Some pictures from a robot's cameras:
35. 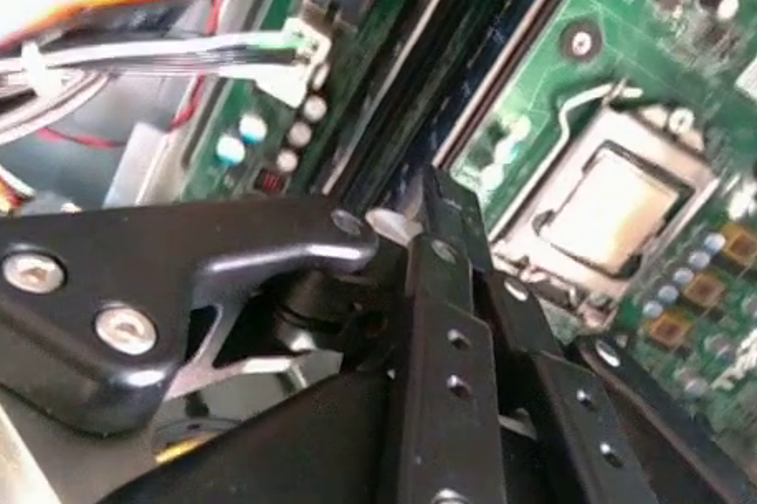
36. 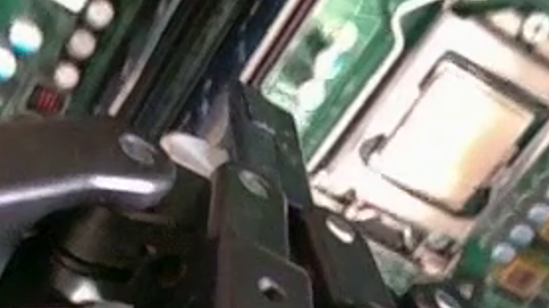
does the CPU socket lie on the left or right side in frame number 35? right
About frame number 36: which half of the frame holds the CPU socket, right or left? right
